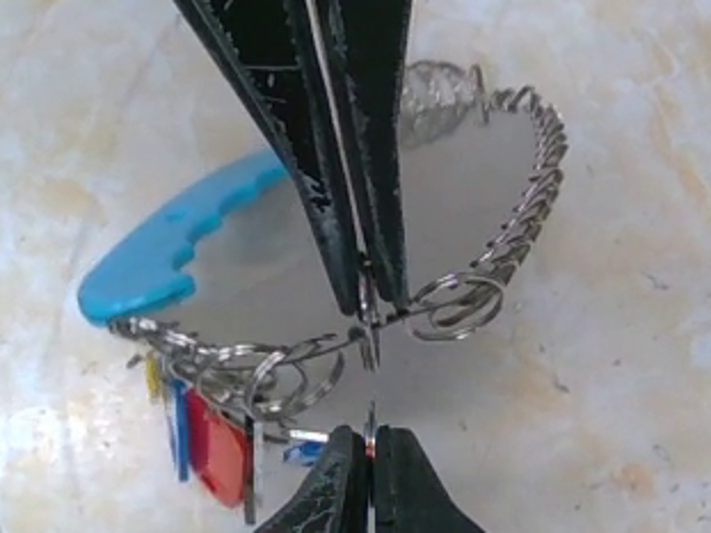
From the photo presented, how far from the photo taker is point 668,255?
12.70 inches

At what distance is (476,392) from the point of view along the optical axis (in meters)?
0.303

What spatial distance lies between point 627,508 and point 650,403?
38 millimetres

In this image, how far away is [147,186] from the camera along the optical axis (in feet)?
1.007

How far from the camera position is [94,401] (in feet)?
0.947

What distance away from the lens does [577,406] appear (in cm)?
30.6

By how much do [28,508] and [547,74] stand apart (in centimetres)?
23.3

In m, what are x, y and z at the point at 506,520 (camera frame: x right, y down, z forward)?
(0.051, 0.085, 0.294)

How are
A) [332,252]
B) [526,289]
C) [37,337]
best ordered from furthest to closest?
[526,289] > [37,337] > [332,252]

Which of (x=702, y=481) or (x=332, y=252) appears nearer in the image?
(x=332, y=252)

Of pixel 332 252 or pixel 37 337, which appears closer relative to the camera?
pixel 332 252

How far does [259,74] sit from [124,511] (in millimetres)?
187

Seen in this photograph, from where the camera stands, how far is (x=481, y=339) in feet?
1.008

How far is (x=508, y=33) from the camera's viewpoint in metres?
0.336

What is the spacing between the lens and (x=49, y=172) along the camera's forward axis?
11.99 inches

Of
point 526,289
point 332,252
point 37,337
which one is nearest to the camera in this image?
point 332,252

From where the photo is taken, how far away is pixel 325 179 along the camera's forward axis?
151 mm

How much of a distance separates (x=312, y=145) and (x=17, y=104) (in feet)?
0.646

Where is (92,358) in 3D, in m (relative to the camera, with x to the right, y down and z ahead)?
(-0.084, 0.030, 0.292)

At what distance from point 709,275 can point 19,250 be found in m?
0.241

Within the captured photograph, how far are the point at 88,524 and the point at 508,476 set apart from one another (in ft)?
0.449

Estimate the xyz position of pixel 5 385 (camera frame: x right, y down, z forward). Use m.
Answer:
(-0.111, 0.038, 0.287)

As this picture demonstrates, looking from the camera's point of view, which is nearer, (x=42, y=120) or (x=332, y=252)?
(x=332, y=252)
